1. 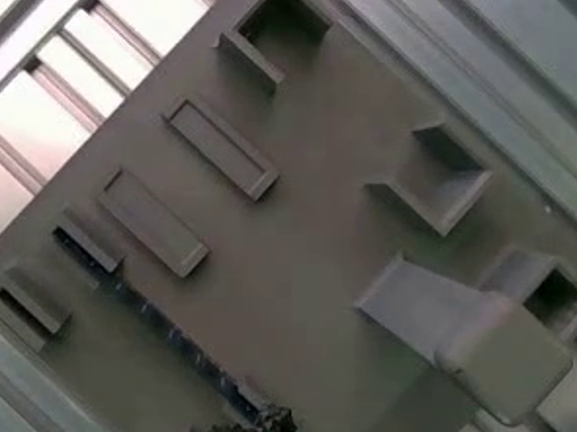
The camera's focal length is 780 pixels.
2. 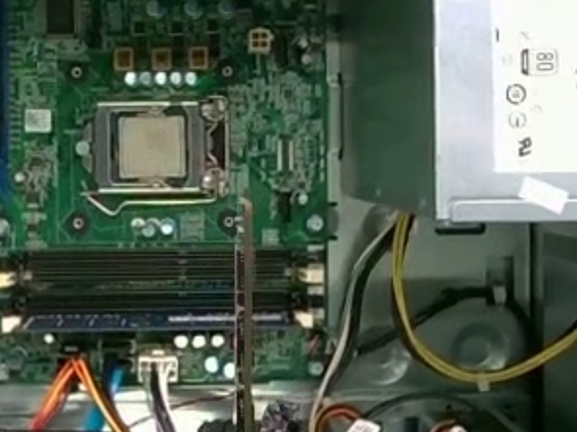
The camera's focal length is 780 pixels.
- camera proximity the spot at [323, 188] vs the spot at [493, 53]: The spot at [493, 53].
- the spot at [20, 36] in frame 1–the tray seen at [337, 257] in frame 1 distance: 18.1 cm.
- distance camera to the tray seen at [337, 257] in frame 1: 36.6 cm.
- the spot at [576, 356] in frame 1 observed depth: 39.4 cm.
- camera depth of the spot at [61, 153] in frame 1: 35.3 cm.
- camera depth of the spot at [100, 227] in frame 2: 37.9 cm.
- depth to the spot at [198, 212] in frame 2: 38.6 cm.
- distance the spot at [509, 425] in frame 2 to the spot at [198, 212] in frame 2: 18.3 cm.
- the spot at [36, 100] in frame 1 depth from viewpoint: 35.1 cm.
